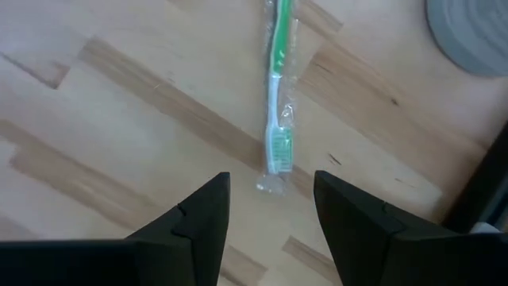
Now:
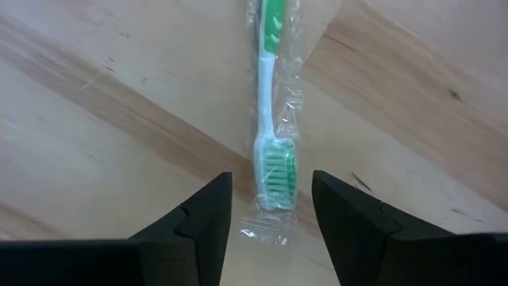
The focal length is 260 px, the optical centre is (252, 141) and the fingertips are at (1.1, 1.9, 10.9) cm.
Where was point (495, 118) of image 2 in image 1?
[421, 119]
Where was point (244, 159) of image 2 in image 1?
[256, 140]
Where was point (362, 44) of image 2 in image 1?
[335, 68]
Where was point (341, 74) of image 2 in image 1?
[321, 87]
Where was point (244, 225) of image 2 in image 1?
[257, 182]
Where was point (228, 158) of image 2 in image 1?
[245, 140]
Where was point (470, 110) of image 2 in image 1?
[405, 113]
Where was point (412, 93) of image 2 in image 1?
[367, 100]
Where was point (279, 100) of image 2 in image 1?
[282, 102]
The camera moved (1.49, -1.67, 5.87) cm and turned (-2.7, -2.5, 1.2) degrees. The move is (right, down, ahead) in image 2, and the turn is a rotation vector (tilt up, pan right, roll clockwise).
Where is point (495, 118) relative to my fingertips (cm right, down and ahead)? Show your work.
Same point in image 1: (421, 119)
Lens distortion: small
Without the rotation = (421, 119) rotated by (2.7, 2.5, -1.2) degrees = (438, 102)
Disparity in x = 438 − 495 = -57 px
Pixels from centre = 438 − 252 = 186 px
Depth = (focal length × move right − pixels from centre × move ahead) ÷ disparity = (260 × 1.49 − 186 × 5.87) ÷ (-57) = (387.4 − 1091.82) ÷ (-57) = -704.42 ÷ (-57) = 12.4 cm
Right of the camera ≈ 11.8 cm
Down from the camera ≈ -1.1 cm
From the fingertips = (right, down, depth) − fingertips = (11.8, -1.1, 12.4) − (1.1, 1.9, 10.9) = (10.7, -3.0, 1.5) cm
Between the fingers? no
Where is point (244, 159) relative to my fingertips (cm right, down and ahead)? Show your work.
Same point in image 1: (256, 140)
Lens distortion: small
Without the rotation = (256, 140) rotated by (2.7, 2.5, -1.2) degrees = (267, 128)
Disparity in y = 128 − 159 = -31 px
Pixels from centre = 128 − 141 = -13 px
Depth = (focal length × move down − pixels from centre × move ahead) ÷ disparity = (260 × (-1.67) − (-13) × 5.87) ÷ (-31) = (-434.2 − (-76.31)) ÷ (-31) = -357.89 ÷ (-31) = 11.5 cm
Right of the camera = (x − centre x) × depth ÷ focal length = (244 − 252) × 11.5 ÷ 260 = -0.4 cm
Down from the camera = (y − centre y) × depth ÷ focal length = (159 − 141) × 11.5 ÷ 260 = 0.8 cm
From the fingertips = (right, down, depth) − fingertips = (-0.4, 0.8, 11.5) − (1.1, 1.9, 10.9) = (-1.5, -1.1, 0.6) cm
Between the fingers? maybe
